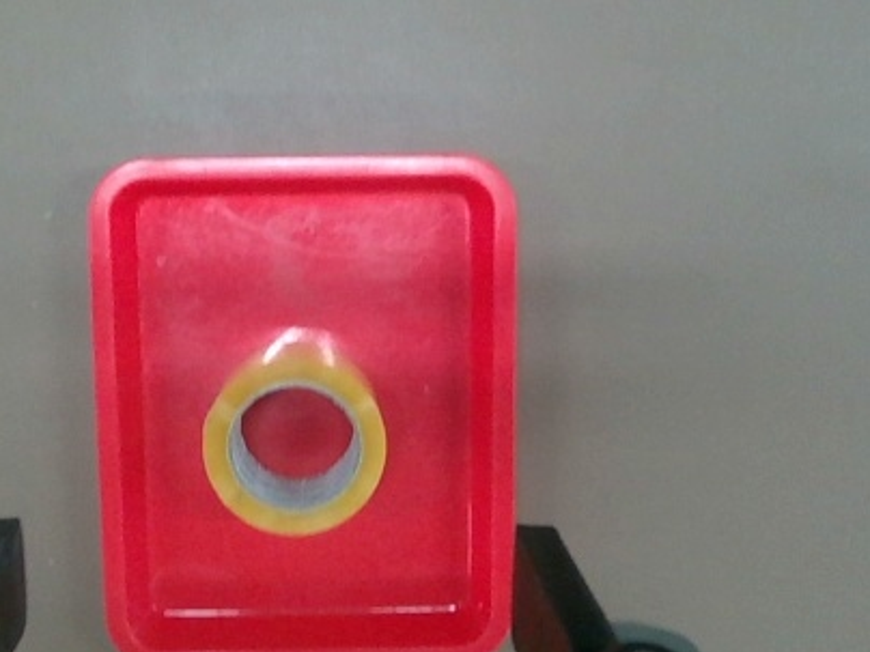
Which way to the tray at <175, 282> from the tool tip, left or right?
left
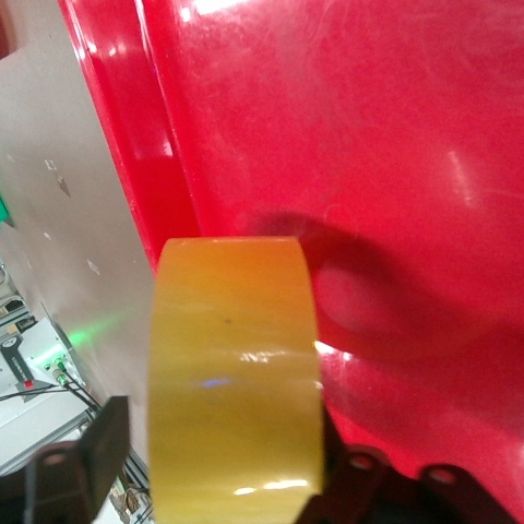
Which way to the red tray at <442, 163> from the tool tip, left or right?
right
